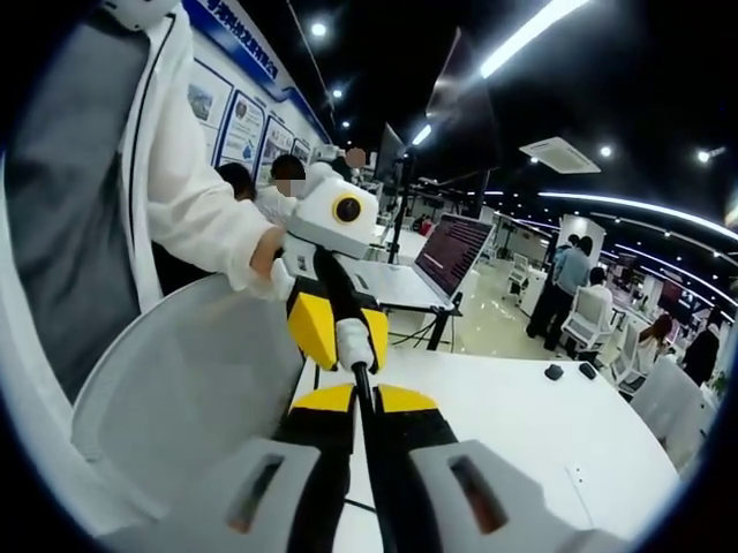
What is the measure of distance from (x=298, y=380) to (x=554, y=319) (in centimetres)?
329.9

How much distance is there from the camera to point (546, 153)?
7.714ft

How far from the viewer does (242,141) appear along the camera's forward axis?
1793 millimetres

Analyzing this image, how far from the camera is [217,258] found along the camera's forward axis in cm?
26.5

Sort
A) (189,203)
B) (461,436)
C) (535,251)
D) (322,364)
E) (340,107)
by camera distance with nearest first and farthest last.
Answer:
(322,364)
(189,203)
(461,436)
(340,107)
(535,251)

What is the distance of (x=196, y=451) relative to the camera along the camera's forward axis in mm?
181

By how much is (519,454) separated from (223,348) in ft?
1.886

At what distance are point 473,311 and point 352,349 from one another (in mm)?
3561

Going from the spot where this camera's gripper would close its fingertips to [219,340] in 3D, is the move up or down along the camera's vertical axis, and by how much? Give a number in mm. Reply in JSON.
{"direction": "down", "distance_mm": 27}

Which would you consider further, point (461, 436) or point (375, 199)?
point (461, 436)

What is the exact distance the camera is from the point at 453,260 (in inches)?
26.25

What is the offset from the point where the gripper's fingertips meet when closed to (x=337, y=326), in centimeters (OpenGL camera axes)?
(-2.3, 3.3, -1.6)

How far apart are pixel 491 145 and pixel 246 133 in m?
2.273

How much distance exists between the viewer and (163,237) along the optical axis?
250 millimetres

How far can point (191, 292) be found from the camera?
0.256 meters

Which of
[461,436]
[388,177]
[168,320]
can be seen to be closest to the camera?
[168,320]

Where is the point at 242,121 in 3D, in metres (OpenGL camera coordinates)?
(-1.146, 1.418, -1.652)

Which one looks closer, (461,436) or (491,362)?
(461,436)

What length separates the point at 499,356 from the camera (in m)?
2.213

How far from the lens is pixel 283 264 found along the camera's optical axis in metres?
0.176

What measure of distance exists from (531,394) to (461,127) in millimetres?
766

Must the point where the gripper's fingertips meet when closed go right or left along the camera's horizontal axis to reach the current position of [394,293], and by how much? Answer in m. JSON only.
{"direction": "right", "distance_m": 0.065}

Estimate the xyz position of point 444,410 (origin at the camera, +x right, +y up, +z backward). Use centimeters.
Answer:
(16.1, -28.5, -44.8)

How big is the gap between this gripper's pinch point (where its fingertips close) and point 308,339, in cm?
4.8

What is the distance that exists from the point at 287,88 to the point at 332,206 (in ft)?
10.382

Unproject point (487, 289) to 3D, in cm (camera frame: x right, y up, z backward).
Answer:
(246.9, -25.2, -467.8)

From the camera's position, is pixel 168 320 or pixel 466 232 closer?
pixel 168 320
